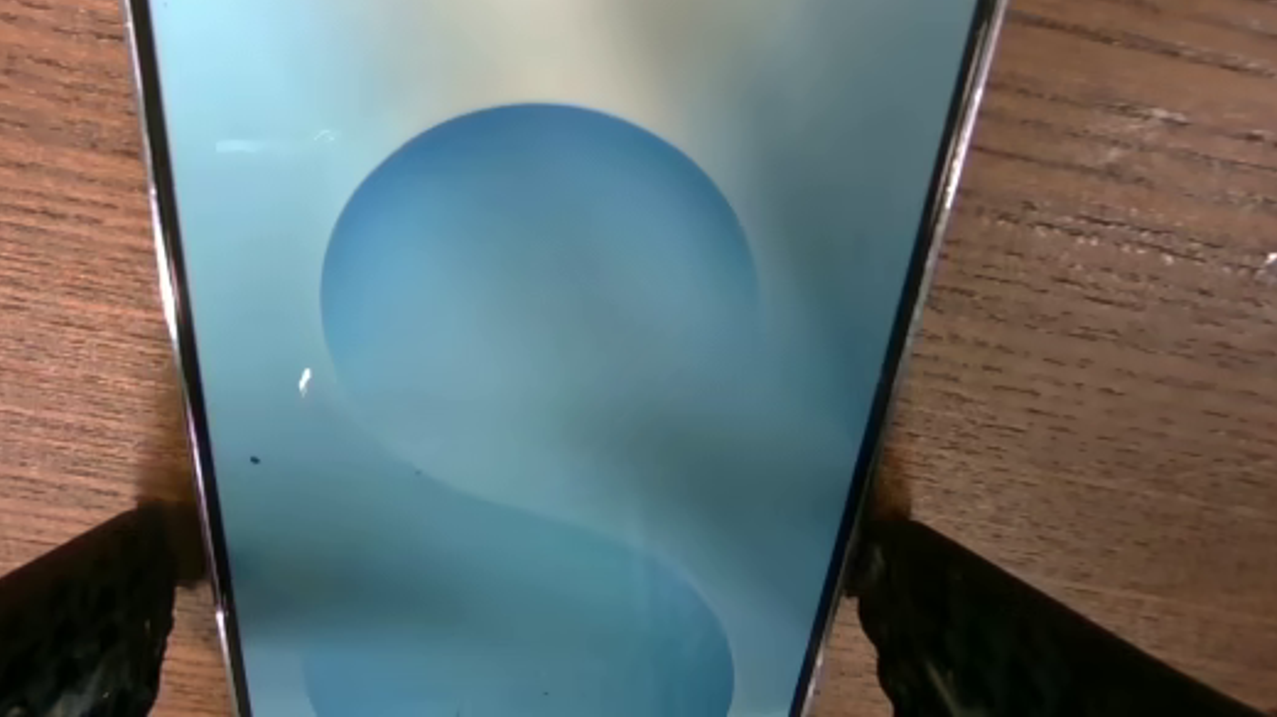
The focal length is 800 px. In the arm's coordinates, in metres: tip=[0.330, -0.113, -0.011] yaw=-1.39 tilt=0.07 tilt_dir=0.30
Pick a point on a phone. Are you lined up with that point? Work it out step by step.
Phone: at (556, 254)
Where the gripper would land: (523, 559)
Gap right in the image ~ 0.003 m
Gap up in the image ~ 0.041 m
Image right, in the arm's axes = (cos(yaw), sin(yaw)) = (cos(-1.39), sin(-1.39)) = (0.180, -0.984)
Image up, in the arm's axes = (-sin(yaw), cos(yaw)) = (0.984, 0.180)
Move = gap right * image right + gap up * image up = 0.003 * (0.180, -0.984) + 0.041 * (0.984, 0.180) = (0.041, 0.004) m
Goal = tip + move = (0.330, -0.113) + (0.041, 0.004) = (0.371, -0.109) m
Length of the move = sqrt(0.041**2 + 0.004**2) = 0.041 m
Lined up (within 0.02 m)? 0.041 >= 0.02, so no
